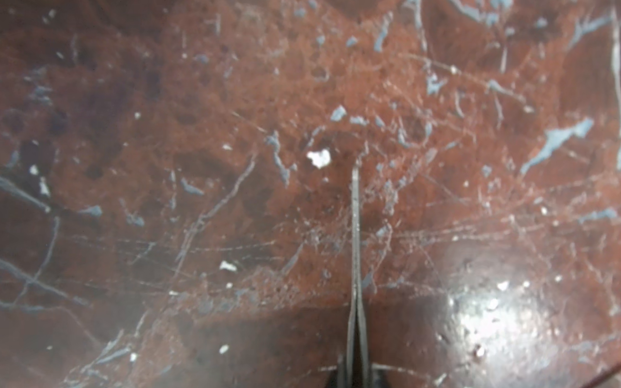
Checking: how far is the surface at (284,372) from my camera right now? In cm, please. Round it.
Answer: About 10 centimetres from the camera.
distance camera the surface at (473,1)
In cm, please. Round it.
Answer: That's 8 centimetres.
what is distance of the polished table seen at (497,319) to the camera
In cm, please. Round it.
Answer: Roughly 8 centimetres.
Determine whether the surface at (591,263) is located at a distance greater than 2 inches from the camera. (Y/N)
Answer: Y.
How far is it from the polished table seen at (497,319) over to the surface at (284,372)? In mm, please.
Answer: roughly 68 millimetres
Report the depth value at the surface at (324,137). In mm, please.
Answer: I'd say 89 millimetres.
